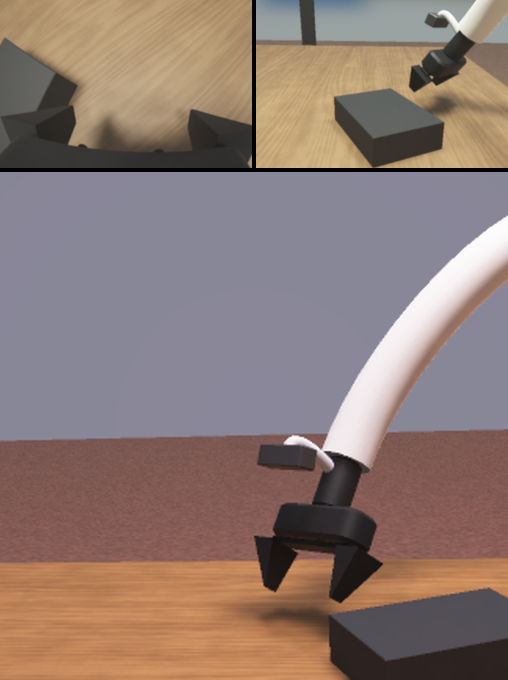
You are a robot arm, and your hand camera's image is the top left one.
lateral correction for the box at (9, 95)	left
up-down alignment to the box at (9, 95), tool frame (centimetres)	0.6 up
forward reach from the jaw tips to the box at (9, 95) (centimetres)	1.1
